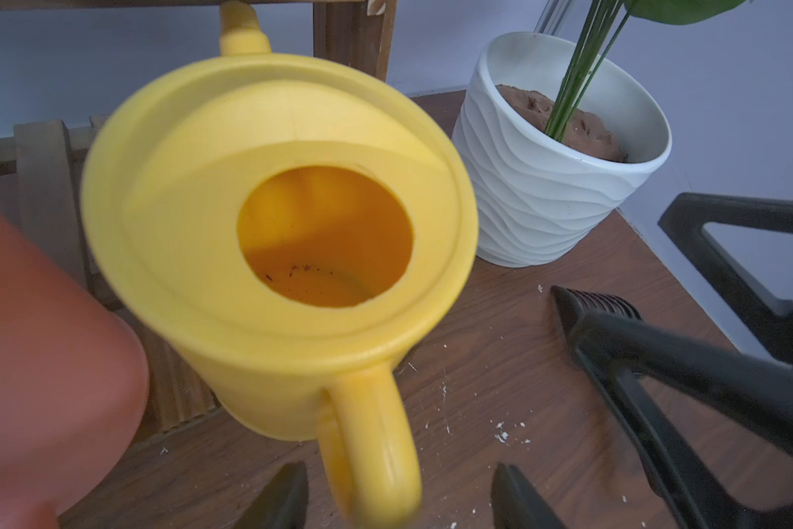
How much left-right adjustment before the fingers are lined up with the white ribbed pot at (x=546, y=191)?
13.8 cm right, roughly.

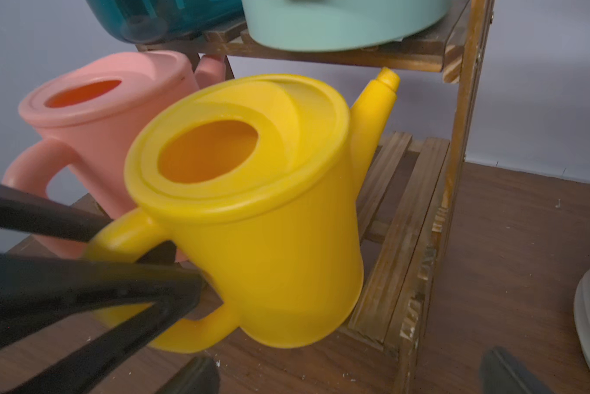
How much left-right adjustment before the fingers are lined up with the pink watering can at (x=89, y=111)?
13.9 cm left, roughly.

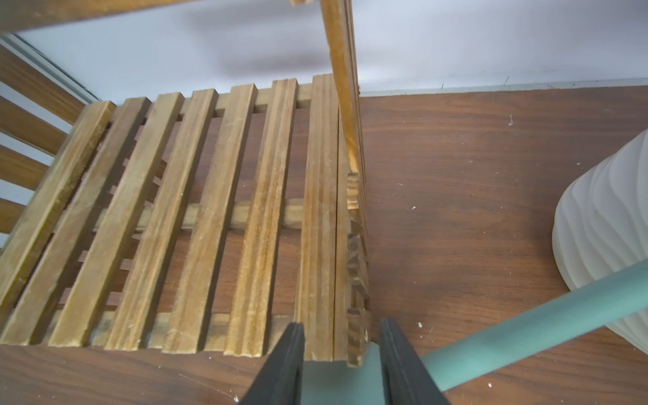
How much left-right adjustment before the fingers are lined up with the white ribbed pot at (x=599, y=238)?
22.5 cm right, roughly.

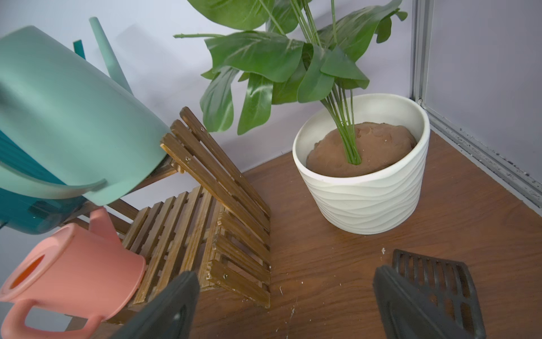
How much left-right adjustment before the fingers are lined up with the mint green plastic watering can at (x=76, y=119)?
21.9 cm left, roughly.

